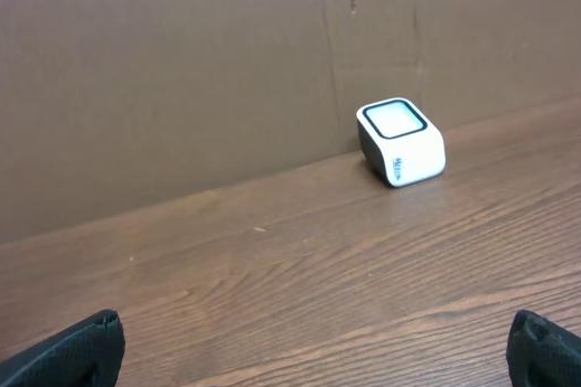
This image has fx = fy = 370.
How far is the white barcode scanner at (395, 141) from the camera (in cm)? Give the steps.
Physical size: about 10.6 cm
Endpoints: (364, 152), (436, 129)
Apparent size = sqrt((436 - 364)^2 + (152 - 129)^2) = 76 px
Depth = focal length * physical size / apparent size = 370 * 10.6 / 76 = 51.6 cm
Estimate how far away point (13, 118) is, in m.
0.548
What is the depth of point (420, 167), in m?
0.498
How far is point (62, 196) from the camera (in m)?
0.614
